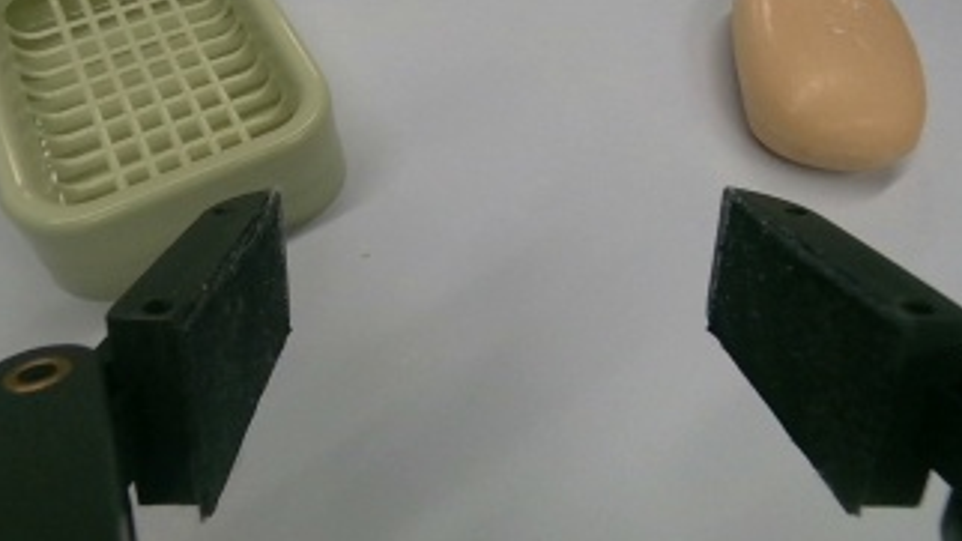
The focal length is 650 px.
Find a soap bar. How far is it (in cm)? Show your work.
Pixel: (826, 61)
Edges: (736, 65), (921, 65)
Size in the image = 921 - 736 = 185 px
Actual size: about 5.6 cm
Depth = focal length * actual size / size in the image = 650 * 5.6 / 185 = 19.7 cm
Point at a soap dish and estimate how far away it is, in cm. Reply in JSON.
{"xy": [147, 88], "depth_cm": 19.5}
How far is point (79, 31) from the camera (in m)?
0.213
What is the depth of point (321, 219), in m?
0.190
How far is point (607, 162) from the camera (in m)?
0.205
